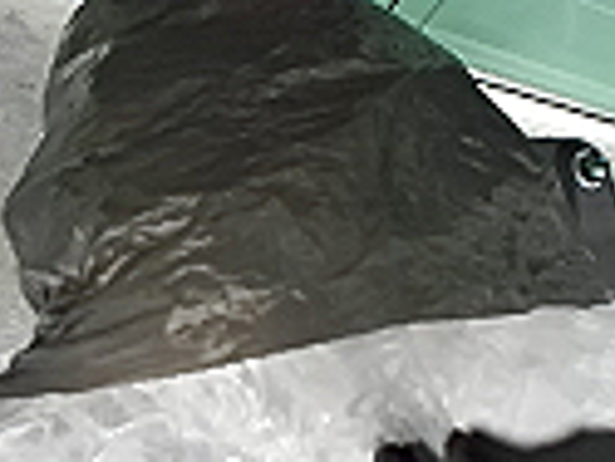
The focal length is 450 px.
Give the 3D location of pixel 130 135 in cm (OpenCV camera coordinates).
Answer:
(-6.8, -3.7, 17.7)

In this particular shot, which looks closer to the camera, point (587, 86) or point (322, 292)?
point (322, 292)

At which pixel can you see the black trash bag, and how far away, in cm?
(287, 184), 14.8 cm

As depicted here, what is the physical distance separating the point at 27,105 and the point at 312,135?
0.671 metres

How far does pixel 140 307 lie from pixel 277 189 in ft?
0.186

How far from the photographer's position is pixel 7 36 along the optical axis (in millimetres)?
675

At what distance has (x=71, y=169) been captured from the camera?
0.175 meters

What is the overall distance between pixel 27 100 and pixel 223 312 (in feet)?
2.284

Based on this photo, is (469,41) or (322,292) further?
(469,41)

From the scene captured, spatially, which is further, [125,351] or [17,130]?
[17,130]

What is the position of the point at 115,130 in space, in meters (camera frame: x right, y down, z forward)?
(-0.076, -0.040, 0.181)

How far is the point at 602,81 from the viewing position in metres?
0.906

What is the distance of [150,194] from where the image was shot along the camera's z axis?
15.3cm

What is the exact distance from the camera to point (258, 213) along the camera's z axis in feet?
0.468

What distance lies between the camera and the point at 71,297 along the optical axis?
0.508 feet

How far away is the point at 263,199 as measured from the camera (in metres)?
0.145

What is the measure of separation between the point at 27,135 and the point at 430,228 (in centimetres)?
69.3

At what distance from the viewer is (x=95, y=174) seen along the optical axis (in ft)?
0.549
